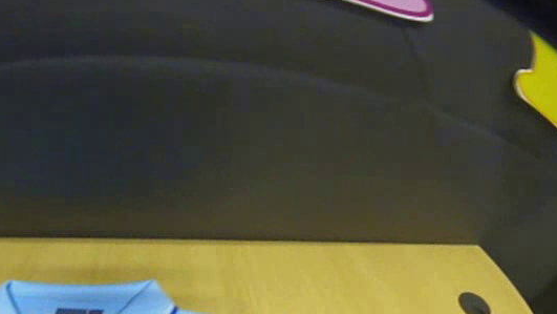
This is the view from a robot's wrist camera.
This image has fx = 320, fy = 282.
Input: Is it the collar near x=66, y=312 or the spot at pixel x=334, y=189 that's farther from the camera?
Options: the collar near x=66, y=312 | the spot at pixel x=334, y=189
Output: the spot at pixel x=334, y=189
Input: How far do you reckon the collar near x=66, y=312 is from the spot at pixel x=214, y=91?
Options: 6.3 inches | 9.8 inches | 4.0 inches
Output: 9.8 inches
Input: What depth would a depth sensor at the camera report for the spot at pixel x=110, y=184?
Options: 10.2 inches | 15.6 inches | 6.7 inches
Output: 10.2 inches
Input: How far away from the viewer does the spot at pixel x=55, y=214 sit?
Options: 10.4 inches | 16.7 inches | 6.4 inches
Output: 10.4 inches
